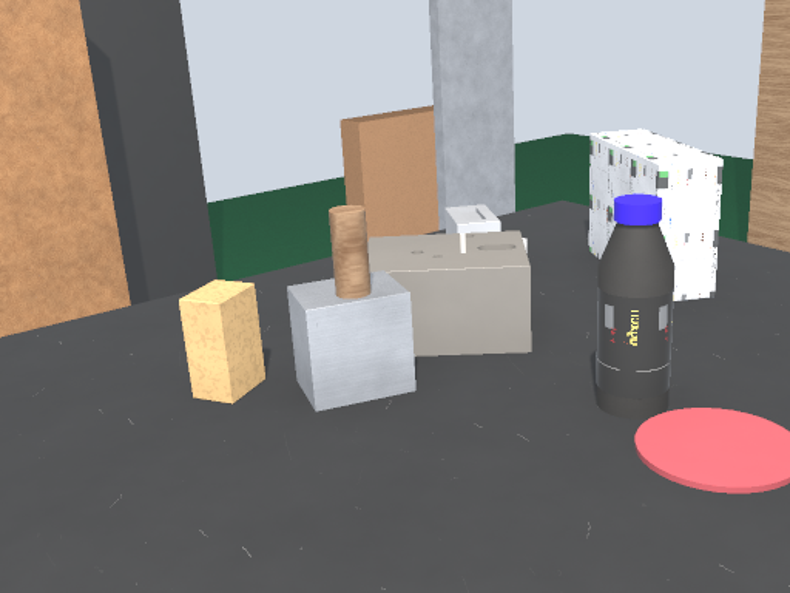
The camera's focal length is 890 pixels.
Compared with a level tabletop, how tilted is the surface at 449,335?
90 deg.
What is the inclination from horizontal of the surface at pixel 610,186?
90 deg.
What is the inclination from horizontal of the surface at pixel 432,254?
1 deg.
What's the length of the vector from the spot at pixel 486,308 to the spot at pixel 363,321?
0.12 m.
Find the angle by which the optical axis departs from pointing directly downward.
71 deg.
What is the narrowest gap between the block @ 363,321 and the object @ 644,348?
0.13 m.
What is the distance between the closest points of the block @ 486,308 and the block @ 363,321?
0.01 m.
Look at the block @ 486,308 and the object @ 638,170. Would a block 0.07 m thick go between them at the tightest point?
Yep.
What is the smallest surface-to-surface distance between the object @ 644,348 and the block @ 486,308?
0.09 m.
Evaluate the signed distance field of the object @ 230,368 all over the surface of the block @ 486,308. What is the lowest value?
0.08 m.
